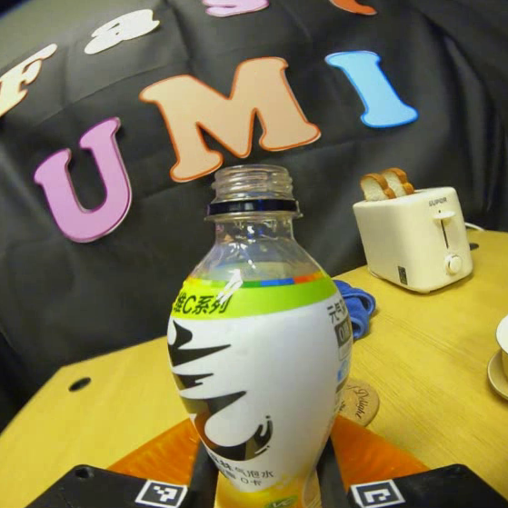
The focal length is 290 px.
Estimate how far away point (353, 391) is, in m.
0.273
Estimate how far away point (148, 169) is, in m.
0.645
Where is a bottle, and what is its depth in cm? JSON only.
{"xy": [258, 373], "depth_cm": 7.6}
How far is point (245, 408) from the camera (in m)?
0.078
